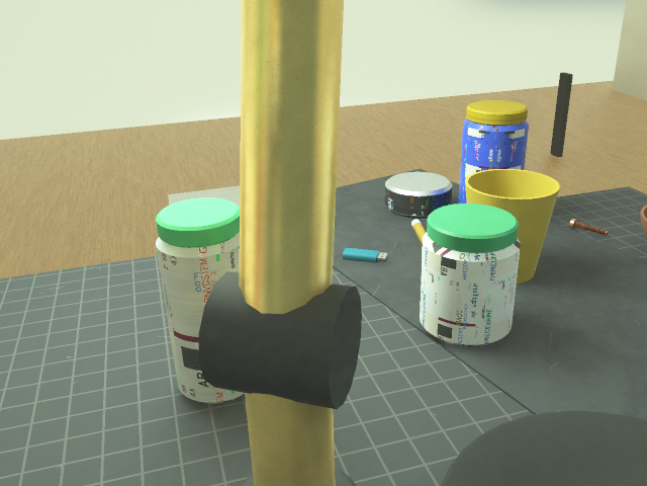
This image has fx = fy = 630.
- the jar at (469,273) depth (from camera) (millimeters): 491
- depth reading for pixel (192,327) (millimeters): 437
- pixel (463,248) distance from lens (millimeters): 488
- the can at (417,193) z distance from camera (millimeters): 768
- Euclidean the plug at (364,255)–the jar at (469,273) (millimeters): 194
- real distance the can at (417,193) to pixel (435,274) (millimeters): 273
- the plug at (364,255) z distance from camera (millimeters): 672
